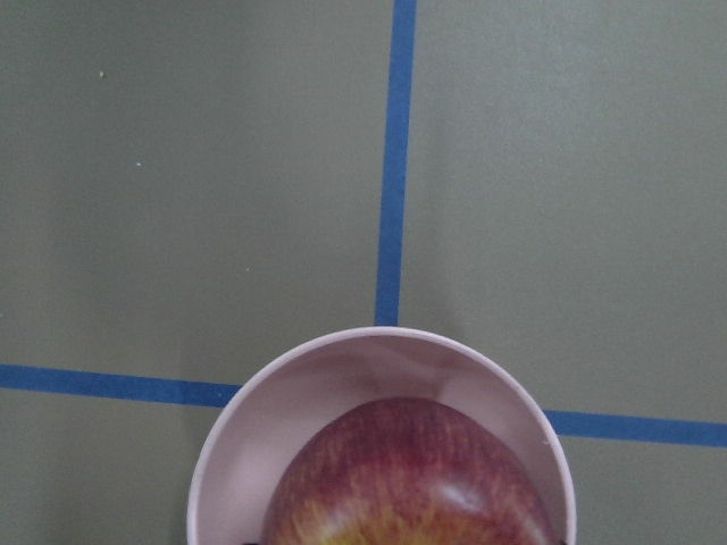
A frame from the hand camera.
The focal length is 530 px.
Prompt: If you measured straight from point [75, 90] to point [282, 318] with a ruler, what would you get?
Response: 5.3 inches

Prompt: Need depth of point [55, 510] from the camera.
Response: 8.6 inches

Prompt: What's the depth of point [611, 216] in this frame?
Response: 9.0 inches

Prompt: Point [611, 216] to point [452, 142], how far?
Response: 3.0 inches

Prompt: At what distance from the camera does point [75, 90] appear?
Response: 9.0 inches

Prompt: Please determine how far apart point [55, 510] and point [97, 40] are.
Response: 7.9 inches

